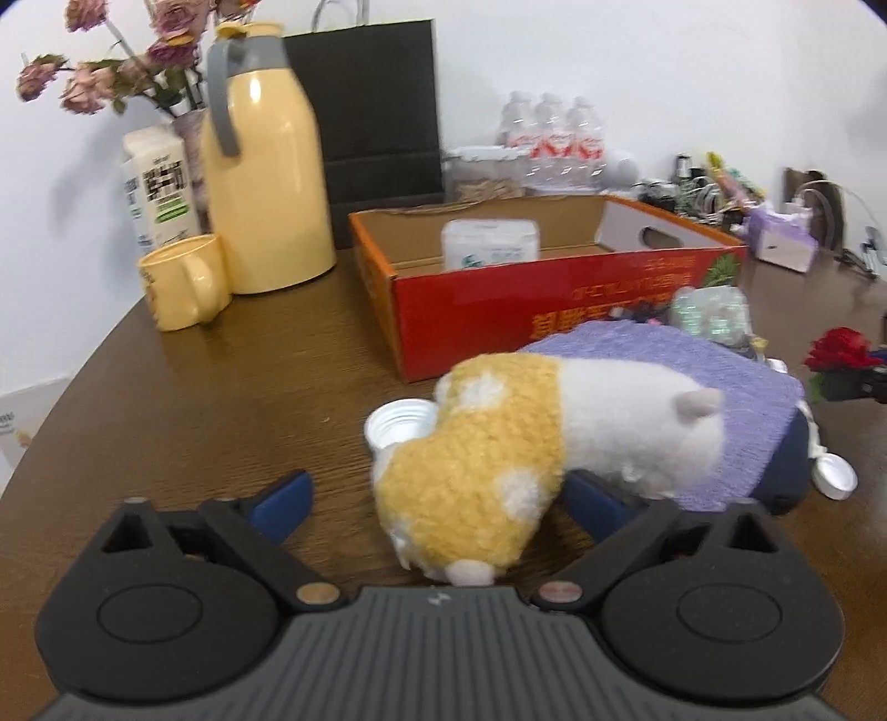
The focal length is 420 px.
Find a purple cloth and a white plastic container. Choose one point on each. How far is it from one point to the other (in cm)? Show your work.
Purple cloth: pixel (762, 396), depth ≈ 15.7 cm
White plastic container: pixel (472, 244), depth ≈ 25.9 cm
Difference in the image plane ≈ 16.6 cm
Depth difference = 25.9 − 15.7 = 10.2 cm
Distance = √(difference in the image plane² + depth difference²) = √(16.6² + 10.2²) = 19.5 cm
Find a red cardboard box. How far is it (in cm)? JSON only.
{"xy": [442, 326], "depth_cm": 24.6}
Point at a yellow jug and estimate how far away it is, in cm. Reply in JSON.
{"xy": [260, 143], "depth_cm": 34.5}
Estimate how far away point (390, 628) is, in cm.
5.2
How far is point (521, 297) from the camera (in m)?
0.251
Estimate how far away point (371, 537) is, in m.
0.167
